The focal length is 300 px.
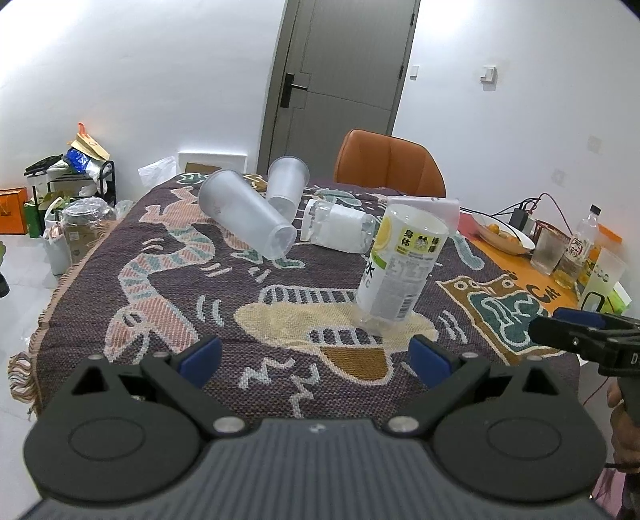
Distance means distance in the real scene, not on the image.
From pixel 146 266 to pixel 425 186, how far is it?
1.034m

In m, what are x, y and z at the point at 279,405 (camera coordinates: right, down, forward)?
(-0.029, 0.106, 0.210)

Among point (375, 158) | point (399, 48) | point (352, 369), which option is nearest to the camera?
point (352, 369)

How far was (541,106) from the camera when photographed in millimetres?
772

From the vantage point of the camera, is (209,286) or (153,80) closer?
(209,286)

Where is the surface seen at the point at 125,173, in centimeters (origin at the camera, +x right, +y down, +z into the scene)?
(-127.8, -62.8, 161.7)

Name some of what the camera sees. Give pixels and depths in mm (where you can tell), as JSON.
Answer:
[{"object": "tall frosted cup", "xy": [246, 217], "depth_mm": 375}, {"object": "clear bottle", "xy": [337, 226]}, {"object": "lemon-label cup", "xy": [402, 264], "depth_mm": 252}, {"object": "table", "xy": [100, 255], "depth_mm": 313}, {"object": "patterned cloth", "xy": [167, 280], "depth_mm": 306}]

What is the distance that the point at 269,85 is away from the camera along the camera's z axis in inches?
61.94

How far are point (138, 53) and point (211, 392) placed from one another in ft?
6.624

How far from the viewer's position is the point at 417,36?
1489 millimetres

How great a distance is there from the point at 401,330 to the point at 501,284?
25.8 centimetres

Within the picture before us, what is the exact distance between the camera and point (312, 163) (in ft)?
6.289

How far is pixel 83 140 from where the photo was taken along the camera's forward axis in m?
1.318

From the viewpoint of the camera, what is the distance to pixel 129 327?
0.765 ft

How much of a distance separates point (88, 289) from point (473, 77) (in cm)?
165.1

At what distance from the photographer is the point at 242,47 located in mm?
1399

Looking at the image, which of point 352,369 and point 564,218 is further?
point 564,218

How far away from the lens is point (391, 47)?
156.3cm
